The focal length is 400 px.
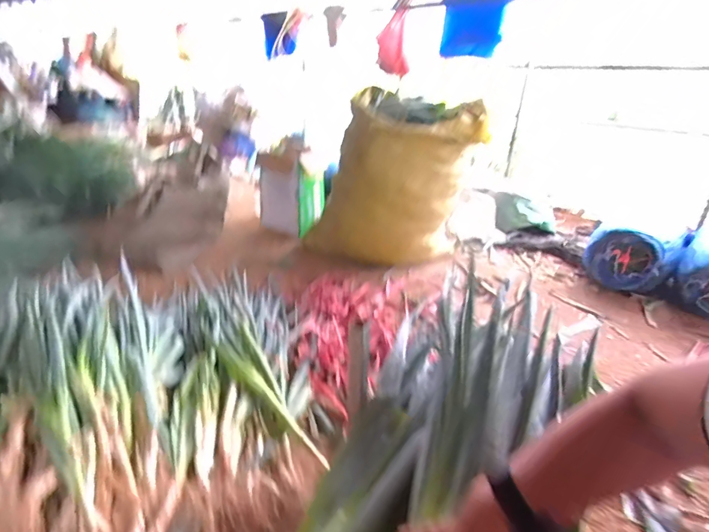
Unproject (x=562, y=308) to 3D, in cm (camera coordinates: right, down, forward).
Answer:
(76.5, 15.5, 148.0)

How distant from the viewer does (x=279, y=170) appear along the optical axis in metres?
2.145

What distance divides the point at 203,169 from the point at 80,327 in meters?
1.504

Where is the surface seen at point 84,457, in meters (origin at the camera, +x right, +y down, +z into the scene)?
(-0.441, 0.312, 0.659)

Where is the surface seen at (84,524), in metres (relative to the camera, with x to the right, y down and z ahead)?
(-0.395, 0.378, 0.590)

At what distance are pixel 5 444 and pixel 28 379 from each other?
140mm

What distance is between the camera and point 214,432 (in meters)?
0.858

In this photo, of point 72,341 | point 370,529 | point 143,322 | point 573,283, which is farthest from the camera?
point 573,283

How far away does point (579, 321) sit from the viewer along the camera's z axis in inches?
55.44

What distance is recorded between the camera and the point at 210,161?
7.326 ft

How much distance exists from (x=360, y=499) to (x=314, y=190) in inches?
69.96

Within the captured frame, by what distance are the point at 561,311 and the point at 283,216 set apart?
1537 millimetres

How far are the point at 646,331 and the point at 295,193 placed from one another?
1657 millimetres

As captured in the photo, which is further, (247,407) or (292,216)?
(292,216)

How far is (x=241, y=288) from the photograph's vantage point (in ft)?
4.719

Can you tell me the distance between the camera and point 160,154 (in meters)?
2.501

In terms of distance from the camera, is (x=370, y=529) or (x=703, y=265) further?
(x=703, y=265)

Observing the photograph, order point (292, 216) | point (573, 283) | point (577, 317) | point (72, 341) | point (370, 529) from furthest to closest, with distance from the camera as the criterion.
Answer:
point (292, 216) → point (573, 283) → point (577, 317) → point (72, 341) → point (370, 529)

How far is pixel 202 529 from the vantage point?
0.658 metres

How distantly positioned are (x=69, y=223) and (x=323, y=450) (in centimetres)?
182.5

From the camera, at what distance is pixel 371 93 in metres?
1.766

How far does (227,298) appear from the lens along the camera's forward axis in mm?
1274

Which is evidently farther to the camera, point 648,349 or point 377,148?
point 377,148
